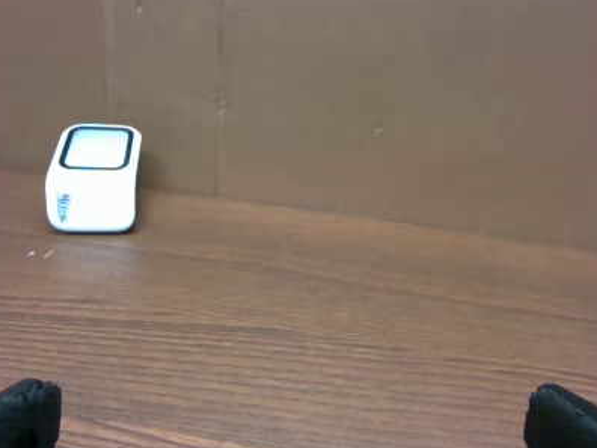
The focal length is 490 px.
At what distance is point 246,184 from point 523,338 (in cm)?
37.2

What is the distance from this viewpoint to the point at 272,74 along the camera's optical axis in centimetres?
57.7

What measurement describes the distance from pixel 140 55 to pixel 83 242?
9.45 inches

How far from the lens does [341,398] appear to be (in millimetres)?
342

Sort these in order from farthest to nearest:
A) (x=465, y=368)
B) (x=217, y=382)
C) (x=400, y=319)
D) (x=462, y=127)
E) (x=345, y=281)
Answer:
(x=462, y=127), (x=345, y=281), (x=400, y=319), (x=465, y=368), (x=217, y=382)

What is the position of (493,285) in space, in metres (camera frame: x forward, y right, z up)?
(0.505, 0.202, -0.064)

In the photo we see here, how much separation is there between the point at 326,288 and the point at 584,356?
0.228 metres

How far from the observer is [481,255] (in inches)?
22.22

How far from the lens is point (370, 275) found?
1.642ft

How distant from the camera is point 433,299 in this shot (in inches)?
18.51

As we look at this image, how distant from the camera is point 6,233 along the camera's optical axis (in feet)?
1.671

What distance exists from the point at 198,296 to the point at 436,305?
222 millimetres

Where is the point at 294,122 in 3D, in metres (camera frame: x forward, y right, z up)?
(0.597, -0.005, 0.123)

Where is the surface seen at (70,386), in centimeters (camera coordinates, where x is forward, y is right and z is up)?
(32.9, -15.5, -11.1)

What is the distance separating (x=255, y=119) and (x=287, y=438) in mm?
398

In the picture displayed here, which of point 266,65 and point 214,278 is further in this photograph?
point 266,65

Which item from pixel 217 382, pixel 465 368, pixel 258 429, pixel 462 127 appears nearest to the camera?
pixel 258 429

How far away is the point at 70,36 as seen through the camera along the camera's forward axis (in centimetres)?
59.3

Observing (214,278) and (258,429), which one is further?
(214,278)

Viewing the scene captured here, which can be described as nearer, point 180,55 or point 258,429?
point 258,429

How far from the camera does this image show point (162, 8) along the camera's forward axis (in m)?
0.563

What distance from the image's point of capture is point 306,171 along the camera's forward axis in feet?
2.038

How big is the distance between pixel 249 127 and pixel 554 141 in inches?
14.13
